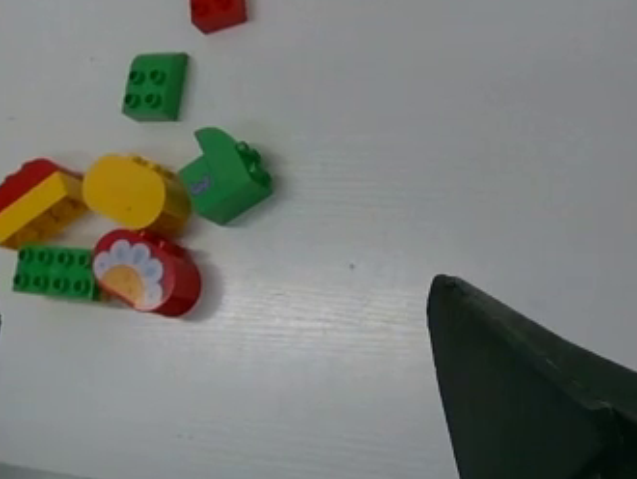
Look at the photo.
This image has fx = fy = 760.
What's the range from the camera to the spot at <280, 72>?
It's 464 mm away.

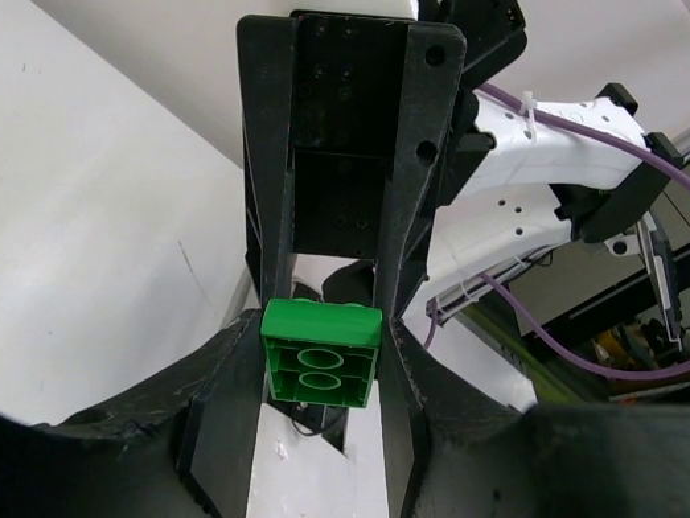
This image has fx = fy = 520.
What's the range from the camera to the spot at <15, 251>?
It's 449 mm away.

